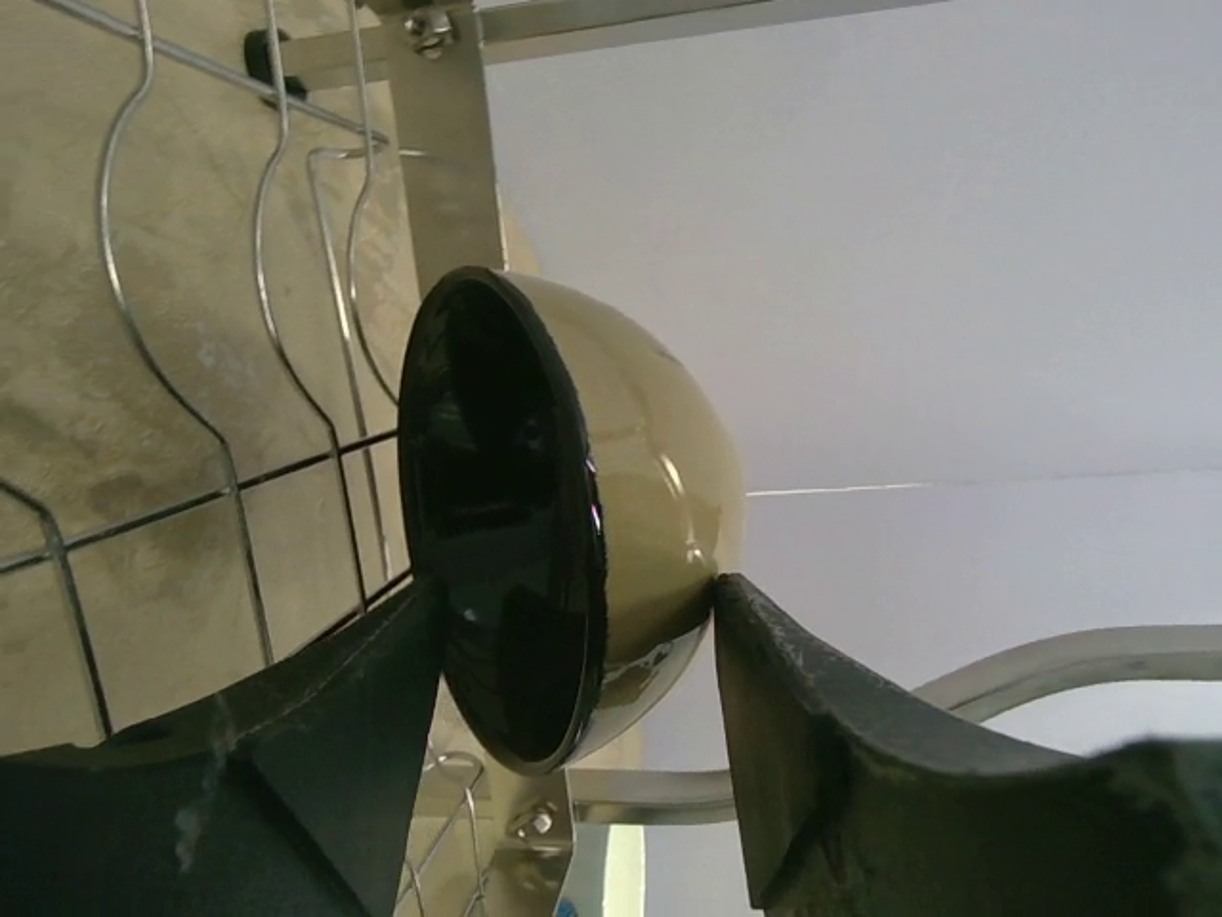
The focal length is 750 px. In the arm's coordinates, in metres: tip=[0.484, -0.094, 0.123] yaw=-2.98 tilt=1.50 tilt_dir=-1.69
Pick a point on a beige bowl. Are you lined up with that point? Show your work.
Beige bowl: pixel (569, 472)
Going straight down, the gripper lands at: (112, 619)
Offset right in the picture: about -0.038 m, after correcting for the viewing angle (in raw pixels, the point is right of the landing spot)
Offset up in the picture: about 0.007 m
Picture right, in the arm's axes = (cos(yaw), sin(yaw)) = (cos(-2.98), sin(-2.98)) = (-0.987, -0.161)
Picture up, in the arm's axes = (-sin(yaw), cos(yaw)) = (0.161, -0.987)
Move = offset right * picture right + offset up * picture up = -0.038 * (-0.987, -0.161) + 0.007 * (0.161, -0.987) = (0.039, -0.001) m
Target = tip + move = (0.484, -0.094) + (0.039, -0.001) = (0.523, -0.095) m
Distance to move = sqrt(0.039^2 + (-0.001)^2) = 0.039 m
Lined up (within 0.02 m)? 0.039 >= 0.02, so no
